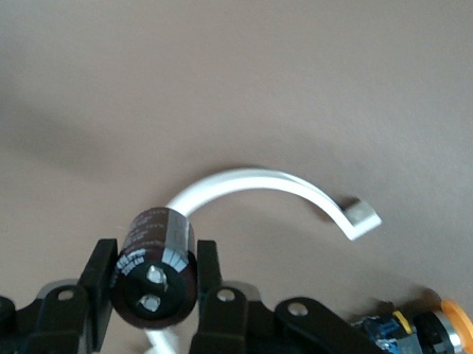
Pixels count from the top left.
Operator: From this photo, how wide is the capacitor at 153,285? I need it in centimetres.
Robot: 2.5cm
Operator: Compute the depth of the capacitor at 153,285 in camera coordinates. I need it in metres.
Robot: 0.127m
